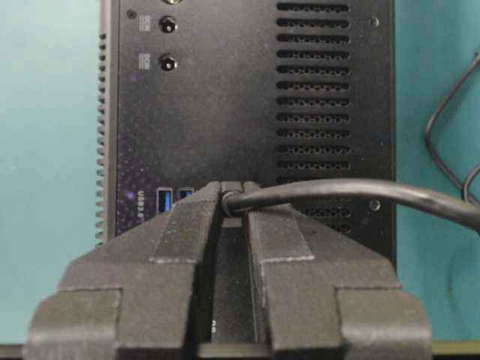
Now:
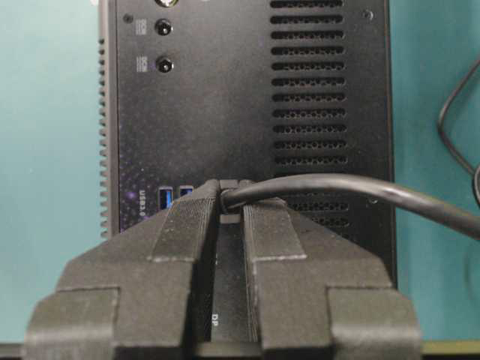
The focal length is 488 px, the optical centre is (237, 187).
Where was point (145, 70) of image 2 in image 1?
[147, 67]
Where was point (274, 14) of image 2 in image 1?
[280, 16]
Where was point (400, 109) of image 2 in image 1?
hidden
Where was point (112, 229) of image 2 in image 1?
[108, 230]
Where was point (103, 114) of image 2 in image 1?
[102, 111]
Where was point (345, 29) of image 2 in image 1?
[351, 35]
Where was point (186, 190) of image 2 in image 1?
[185, 192]
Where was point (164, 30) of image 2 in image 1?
[168, 27]
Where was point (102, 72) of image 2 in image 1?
[102, 68]
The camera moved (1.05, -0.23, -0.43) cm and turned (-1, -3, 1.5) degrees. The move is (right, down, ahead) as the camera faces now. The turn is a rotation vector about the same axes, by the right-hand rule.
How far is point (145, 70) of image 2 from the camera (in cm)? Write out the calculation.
In image 1: (147, 67)
Lens distortion: small
Without the rotation = (147, 67) rotated by (1, 3, -1.5) degrees = (170, 61)
Disparity in x = 170 - 145 = 25 px
Pixels from centre = 170 - 237 = -67 px
Depth = (focal length * move right - pixels from centre * move ahead) / disparity = (488 * 1.05 - (-67) * (-0.43)) / 25 = (512.4 - 28.81) / 25 = 483.59 / 25 = 19.3 cm
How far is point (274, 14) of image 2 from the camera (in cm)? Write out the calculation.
In image 1: (280, 16)
Lens distortion: small
Without the rotation = (280, 16) rotated by (1, 3, -1.5) degrees = (302, 4)
Disparity in x = 302 - 274 = 28 px
Pixels from centre = 302 - 237 = 65 px
Depth = (focal length * move right - pixels from centre * move ahead) / disparity = (488 * 1.05 - 65 * (-0.43)) / 28 = (512.4 - (-27.95)) / 28 = 540.35 / 28 = 19.3 cm
